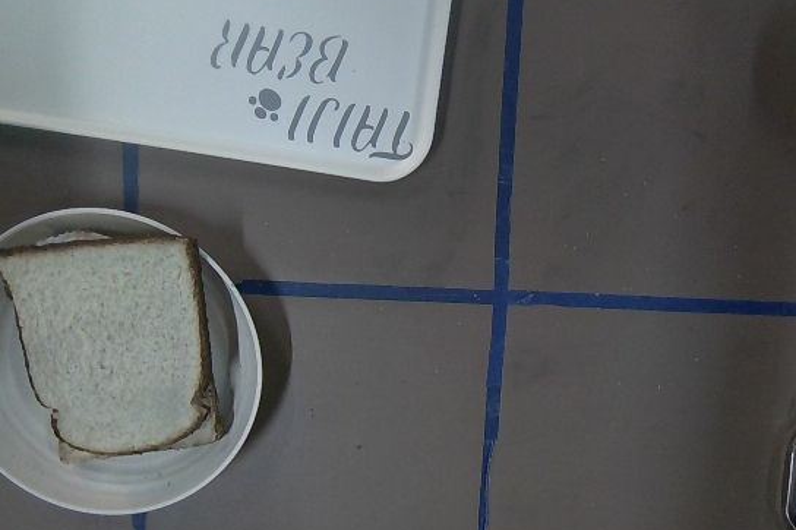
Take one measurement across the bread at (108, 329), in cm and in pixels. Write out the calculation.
Actual span ≈ 14.0 cm
Edges: (96, 241), (126, 452)
Apparent span = √((126 − 96)² + (452 − 241)²) = 213 px
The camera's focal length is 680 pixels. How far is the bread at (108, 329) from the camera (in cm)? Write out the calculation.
Depth = focal length × actual span ÷ apparent span = 680 × 14.0 ÷ 213 = 44.7 cm
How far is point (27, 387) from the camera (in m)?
0.453
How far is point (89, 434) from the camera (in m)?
0.439
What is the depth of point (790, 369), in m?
0.488
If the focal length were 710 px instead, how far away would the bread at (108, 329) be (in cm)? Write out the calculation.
Depth = focal length × actual span ÷ apparent span = 710 × 14.0 ÷ 213 = 46.7 cm
